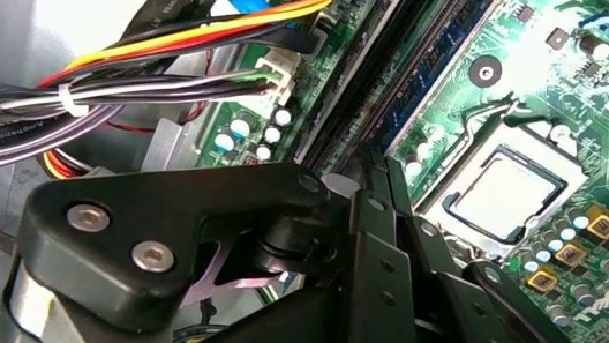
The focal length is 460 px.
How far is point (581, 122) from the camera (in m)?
0.18
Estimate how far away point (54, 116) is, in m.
0.13
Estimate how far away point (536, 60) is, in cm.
16.6
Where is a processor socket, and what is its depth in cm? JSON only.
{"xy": [510, 180], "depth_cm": 18.7}
